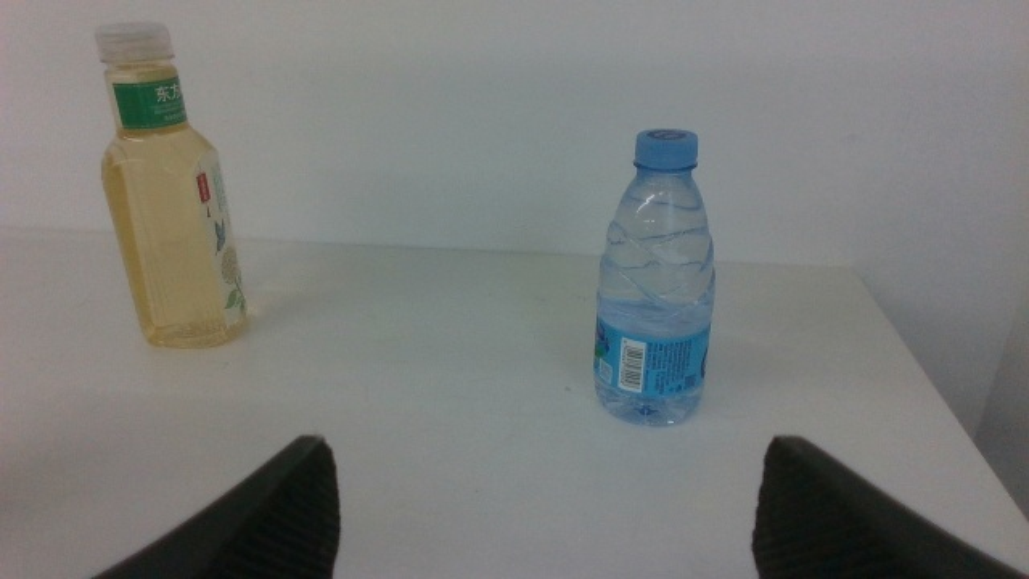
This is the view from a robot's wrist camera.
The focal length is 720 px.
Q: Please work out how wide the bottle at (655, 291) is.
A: about 6.2 cm
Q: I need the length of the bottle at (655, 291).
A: about 16.2 cm
